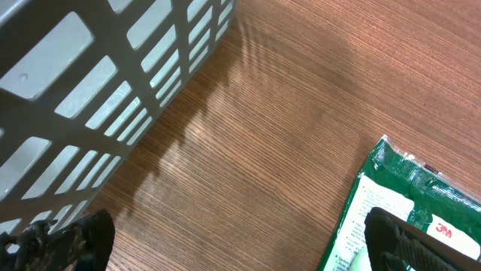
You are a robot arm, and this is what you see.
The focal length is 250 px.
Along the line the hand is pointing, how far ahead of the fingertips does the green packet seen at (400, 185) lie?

About 118 mm along the axis.

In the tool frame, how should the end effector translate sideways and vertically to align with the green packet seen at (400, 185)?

Go 152 mm to the right and 72 mm down.

